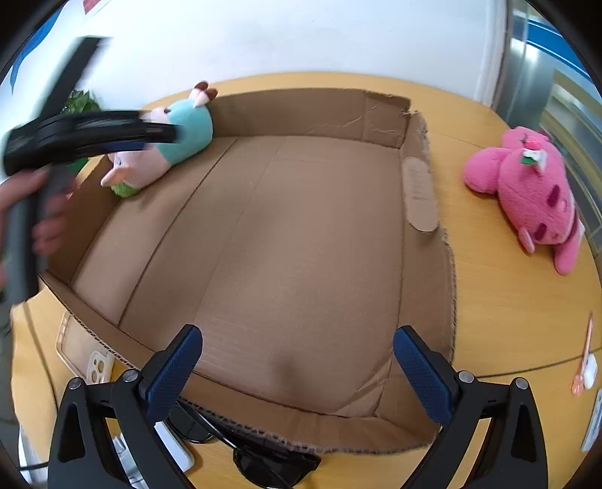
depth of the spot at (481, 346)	14.6 cm
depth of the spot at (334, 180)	24.9 cm
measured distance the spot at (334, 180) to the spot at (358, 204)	4.3 cm
